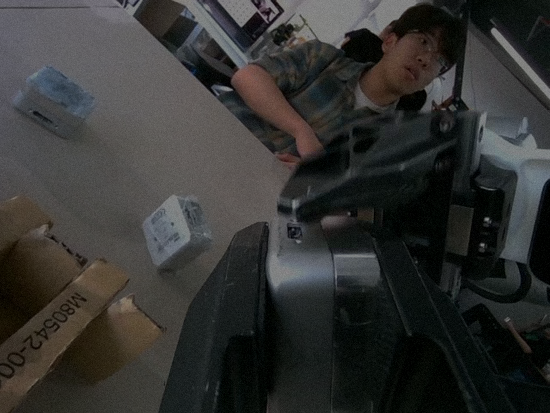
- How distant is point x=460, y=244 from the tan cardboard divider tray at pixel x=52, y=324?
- 15 cm
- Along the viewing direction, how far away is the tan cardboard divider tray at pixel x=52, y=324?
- 12 cm
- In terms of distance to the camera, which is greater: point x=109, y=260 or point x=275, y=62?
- point x=275, y=62
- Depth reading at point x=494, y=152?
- 14 cm
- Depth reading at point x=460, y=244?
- 12 cm
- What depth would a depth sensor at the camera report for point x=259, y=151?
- 58 cm
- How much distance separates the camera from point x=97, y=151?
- 27 cm
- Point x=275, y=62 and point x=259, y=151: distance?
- 44 cm
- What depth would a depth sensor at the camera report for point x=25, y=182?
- 20 cm
